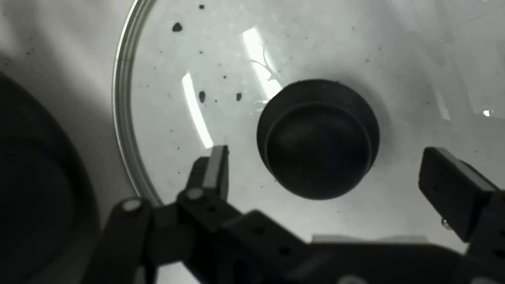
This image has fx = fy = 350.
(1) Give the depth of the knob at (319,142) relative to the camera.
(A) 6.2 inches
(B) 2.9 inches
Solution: A
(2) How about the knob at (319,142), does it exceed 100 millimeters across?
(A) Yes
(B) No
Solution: B
